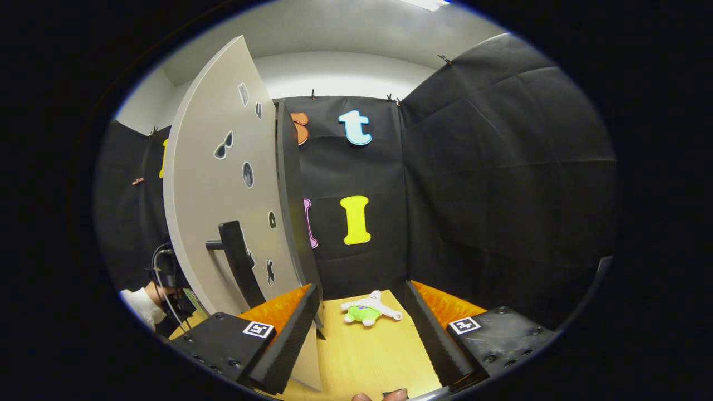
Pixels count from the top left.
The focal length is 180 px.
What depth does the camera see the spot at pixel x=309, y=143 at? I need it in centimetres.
~58.7 cm.

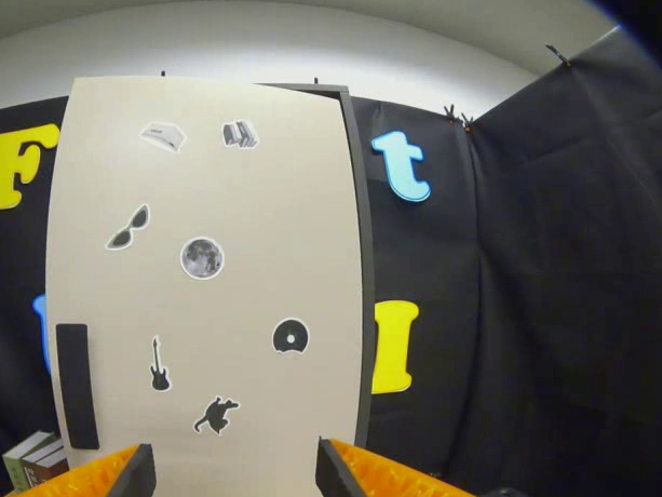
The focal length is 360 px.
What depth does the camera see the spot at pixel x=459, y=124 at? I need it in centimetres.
~123.2 cm.

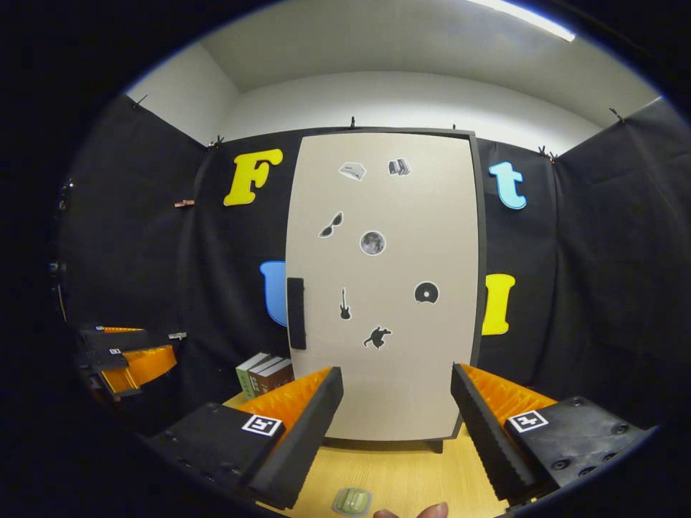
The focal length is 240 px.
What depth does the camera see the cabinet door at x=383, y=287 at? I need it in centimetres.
~28.6 cm.

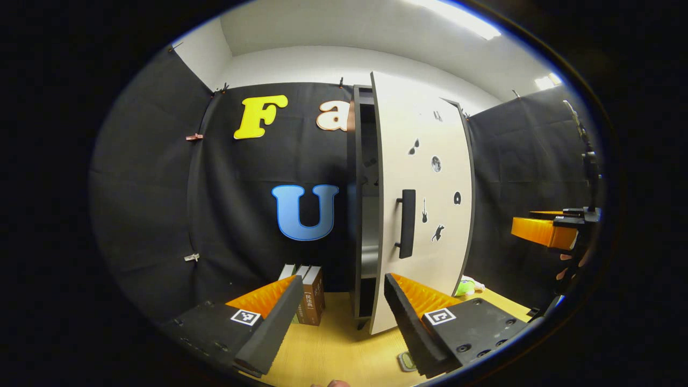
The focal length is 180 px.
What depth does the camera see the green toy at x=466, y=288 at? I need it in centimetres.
~54.8 cm.

